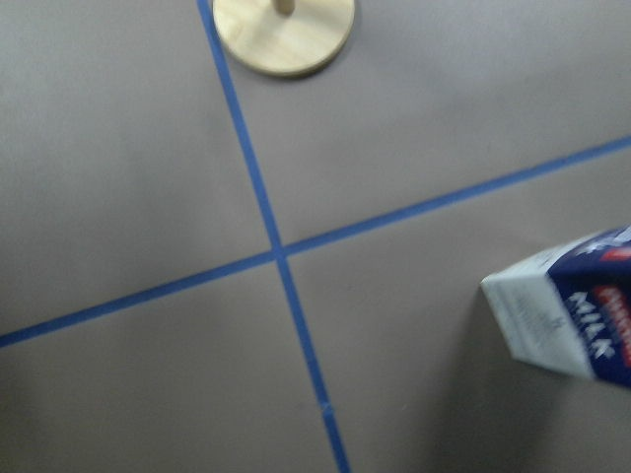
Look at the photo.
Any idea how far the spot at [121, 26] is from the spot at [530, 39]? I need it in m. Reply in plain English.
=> Around 0.368 metres.
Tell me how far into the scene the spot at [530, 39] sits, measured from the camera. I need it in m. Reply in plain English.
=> Estimated at 0.412 metres.
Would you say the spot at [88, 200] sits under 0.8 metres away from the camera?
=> Yes
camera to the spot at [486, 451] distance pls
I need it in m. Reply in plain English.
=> It's roughly 0.373 metres from the lens.
